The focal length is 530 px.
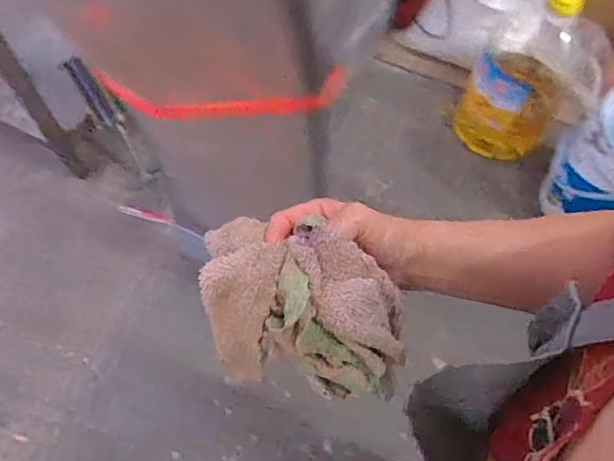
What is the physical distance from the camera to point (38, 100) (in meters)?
1.21

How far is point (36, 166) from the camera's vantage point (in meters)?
1.44

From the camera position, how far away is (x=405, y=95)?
170.8 cm

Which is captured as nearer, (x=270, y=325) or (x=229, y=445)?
(x=270, y=325)

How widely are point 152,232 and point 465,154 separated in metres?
0.93

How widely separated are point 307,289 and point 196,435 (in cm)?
99.8

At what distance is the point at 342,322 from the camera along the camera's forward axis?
0.35 m

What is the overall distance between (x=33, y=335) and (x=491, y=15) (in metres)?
1.49

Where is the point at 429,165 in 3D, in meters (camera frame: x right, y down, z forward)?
(0.361, -0.193, 1.547)

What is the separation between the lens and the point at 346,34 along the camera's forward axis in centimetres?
163.1

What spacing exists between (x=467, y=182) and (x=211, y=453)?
3.269 ft

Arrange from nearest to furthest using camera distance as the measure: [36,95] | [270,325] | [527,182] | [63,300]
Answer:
[270,325] < [36,95] < [63,300] < [527,182]

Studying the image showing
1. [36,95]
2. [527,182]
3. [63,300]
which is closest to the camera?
[36,95]

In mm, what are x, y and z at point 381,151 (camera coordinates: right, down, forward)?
(220, -236, 1545)

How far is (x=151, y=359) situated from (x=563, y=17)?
129.4 centimetres

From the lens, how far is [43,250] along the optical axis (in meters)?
1.41

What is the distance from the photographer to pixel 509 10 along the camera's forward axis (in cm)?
143.6

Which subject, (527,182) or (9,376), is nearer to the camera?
(9,376)

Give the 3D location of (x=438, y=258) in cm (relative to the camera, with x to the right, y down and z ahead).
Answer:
(10.0, 2.1, 40.1)

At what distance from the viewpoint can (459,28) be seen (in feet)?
5.06

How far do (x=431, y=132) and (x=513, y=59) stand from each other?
0.993 ft

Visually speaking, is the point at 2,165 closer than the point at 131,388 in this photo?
No

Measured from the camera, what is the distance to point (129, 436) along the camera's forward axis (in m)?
1.21
